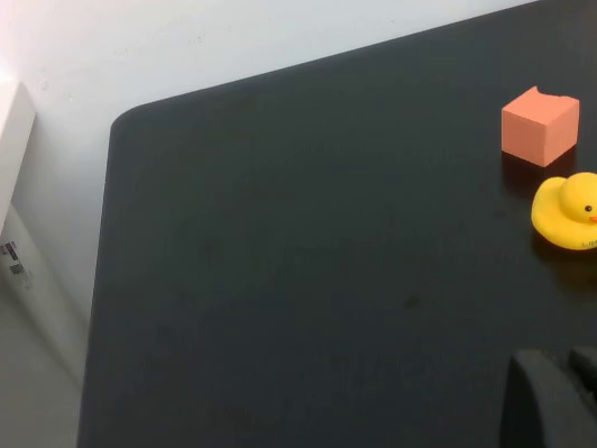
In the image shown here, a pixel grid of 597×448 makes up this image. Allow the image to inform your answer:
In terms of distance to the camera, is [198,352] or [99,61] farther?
[99,61]

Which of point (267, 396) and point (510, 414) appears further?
point (267, 396)

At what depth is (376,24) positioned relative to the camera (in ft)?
2.264

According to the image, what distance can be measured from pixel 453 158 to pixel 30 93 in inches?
16.73

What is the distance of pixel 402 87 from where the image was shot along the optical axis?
0.623 meters

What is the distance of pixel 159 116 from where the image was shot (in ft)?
2.190

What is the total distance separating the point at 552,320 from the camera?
1.277 ft

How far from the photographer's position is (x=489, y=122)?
552 mm

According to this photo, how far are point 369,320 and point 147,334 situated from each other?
144 millimetres

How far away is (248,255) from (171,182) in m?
0.130

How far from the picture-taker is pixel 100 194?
769 mm

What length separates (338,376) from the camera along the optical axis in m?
0.387

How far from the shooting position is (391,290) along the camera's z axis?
430mm

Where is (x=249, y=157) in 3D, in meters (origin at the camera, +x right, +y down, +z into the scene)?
(-0.042, -0.056, 0.580)

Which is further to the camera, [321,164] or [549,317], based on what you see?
[321,164]

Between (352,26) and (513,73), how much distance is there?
171 millimetres

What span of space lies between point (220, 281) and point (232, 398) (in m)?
0.099

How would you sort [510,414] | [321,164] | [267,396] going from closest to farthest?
[510,414] → [267,396] → [321,164]

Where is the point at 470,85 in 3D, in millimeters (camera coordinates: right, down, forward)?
(151, -121, 603)

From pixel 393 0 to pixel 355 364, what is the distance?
1.380ft

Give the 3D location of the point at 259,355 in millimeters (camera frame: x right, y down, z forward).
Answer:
(-23, 79, 410)

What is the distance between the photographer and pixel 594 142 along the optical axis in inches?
19.96

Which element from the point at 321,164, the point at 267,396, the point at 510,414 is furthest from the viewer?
the point at 321,164
